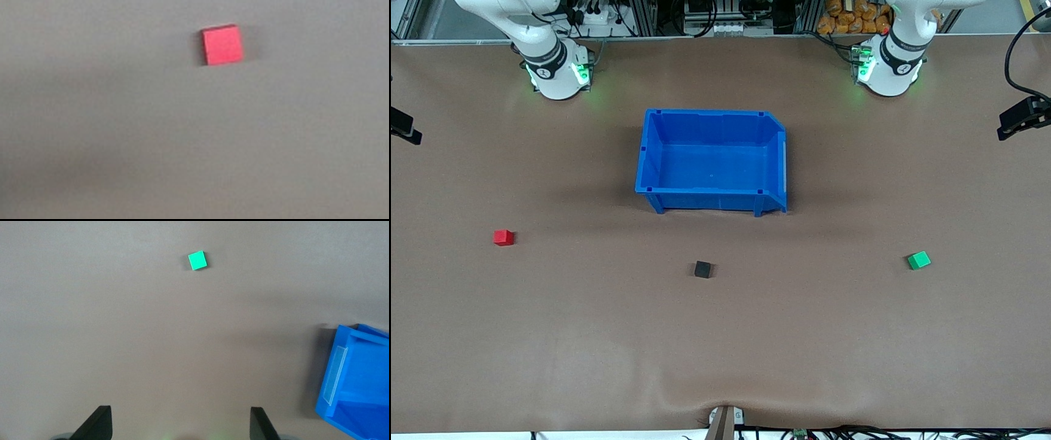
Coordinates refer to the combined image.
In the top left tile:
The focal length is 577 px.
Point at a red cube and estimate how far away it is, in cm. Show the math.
Pixel: (223, 44)
Opposite edges: (220, 25), (225, 63)
Size in the image = sqrt((225 - 220)**2 + (63 - 25)**2) = 38 px
True size ~ 3.9 cm
Distance = focal length * true size / size in the image = 577 * 3.9 / 38 = 59.2 cm
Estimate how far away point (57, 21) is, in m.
0.61
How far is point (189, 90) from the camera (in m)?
0.62
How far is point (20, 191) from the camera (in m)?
0.66
